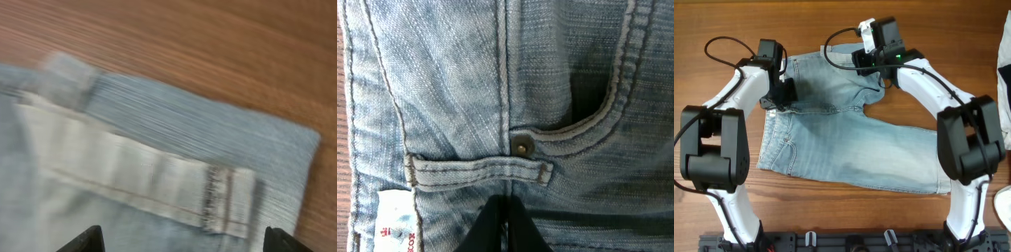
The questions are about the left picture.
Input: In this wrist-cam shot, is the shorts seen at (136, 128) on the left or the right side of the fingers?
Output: My answer: left.
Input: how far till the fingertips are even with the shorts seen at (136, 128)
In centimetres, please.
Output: The shorts seen at (136, 128) is 9.2 cm ahead.
